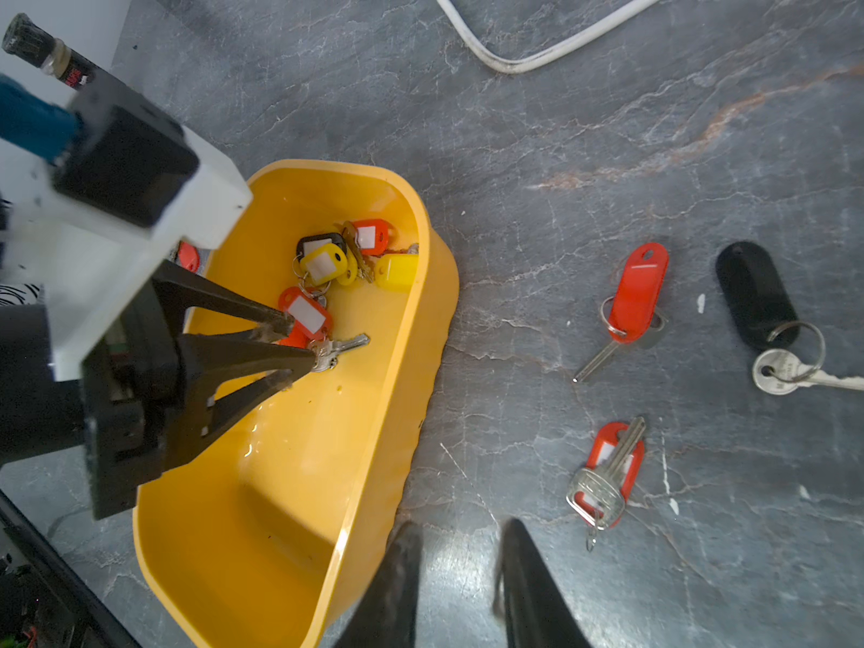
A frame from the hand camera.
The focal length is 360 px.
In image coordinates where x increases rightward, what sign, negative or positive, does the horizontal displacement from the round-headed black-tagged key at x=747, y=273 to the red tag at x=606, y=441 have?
Negative
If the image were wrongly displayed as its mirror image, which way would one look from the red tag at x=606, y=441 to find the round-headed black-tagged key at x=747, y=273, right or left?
Left
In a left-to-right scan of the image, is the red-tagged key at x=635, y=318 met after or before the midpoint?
After
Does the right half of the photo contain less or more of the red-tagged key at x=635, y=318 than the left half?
More
